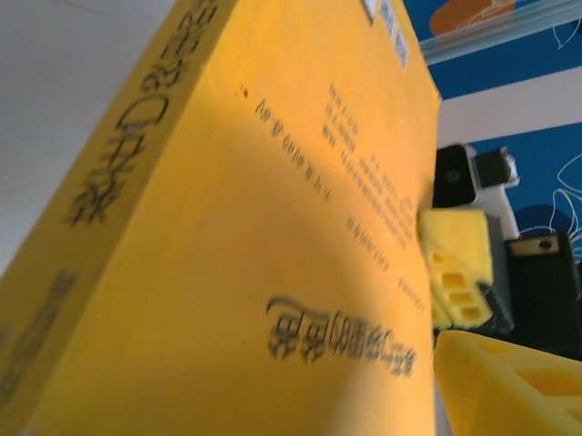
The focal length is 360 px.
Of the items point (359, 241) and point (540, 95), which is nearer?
point (359, 241)

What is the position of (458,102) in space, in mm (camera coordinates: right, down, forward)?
(376, -256, 799)

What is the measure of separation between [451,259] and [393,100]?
6.9 centimetres

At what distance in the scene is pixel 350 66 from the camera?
0.12 metres

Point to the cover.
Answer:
(273, 228)

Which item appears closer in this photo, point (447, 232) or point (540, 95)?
point (447, 232)

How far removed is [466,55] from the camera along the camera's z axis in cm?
80.3

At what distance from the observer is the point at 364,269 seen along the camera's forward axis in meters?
0.10

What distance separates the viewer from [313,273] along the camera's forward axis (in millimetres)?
85

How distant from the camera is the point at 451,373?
0.08 metres

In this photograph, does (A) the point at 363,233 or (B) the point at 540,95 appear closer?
(A) the point at 363,233

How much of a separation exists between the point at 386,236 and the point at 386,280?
15 mm

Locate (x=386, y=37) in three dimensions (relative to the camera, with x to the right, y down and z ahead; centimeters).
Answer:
(3.9, -7.4, 14.7)

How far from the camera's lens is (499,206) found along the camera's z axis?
8.86 inches

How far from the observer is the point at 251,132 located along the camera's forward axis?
74 millimetres

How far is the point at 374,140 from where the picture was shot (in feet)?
0.41

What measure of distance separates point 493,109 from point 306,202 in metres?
0.83

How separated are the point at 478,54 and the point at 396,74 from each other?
31.40 inches
